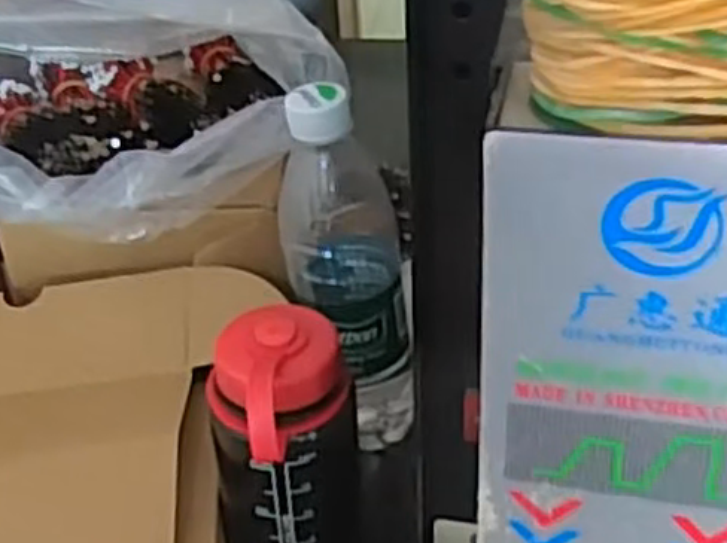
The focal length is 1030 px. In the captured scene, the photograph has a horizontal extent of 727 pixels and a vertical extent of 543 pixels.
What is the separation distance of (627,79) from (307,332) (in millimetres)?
286

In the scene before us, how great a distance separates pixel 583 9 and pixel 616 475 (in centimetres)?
10.8

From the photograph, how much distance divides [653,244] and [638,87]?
31mm

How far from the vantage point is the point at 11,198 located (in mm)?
545

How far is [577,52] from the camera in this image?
186 mm

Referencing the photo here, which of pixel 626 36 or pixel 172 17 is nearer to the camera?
pixel 626 36

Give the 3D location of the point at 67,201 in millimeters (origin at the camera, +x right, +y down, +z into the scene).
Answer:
(-161, -38, 551)

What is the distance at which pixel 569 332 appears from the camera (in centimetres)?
21.5

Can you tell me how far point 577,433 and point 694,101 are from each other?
7.9 centimetres

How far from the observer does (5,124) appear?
65.9 centimetres

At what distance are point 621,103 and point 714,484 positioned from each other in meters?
0.09

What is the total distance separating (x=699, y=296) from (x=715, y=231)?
1.6cm

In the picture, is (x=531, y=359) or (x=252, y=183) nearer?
(x=531, y=359)

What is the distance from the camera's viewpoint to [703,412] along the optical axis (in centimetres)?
22.0

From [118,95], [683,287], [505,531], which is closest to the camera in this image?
[683,287]

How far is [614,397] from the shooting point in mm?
223

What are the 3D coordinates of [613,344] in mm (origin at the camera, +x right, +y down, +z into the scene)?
(51, 15, 215)

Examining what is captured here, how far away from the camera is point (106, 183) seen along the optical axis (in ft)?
1.83

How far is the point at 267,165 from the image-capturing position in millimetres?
575

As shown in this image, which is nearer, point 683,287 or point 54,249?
point 683,287

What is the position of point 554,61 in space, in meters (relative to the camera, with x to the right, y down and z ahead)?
(0.035, -0.039, 0.191)

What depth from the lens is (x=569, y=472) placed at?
238 mm

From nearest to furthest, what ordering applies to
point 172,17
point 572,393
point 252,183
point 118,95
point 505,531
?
point 572,393
point 505,531
point 172,17
point 252,183
point 118,95
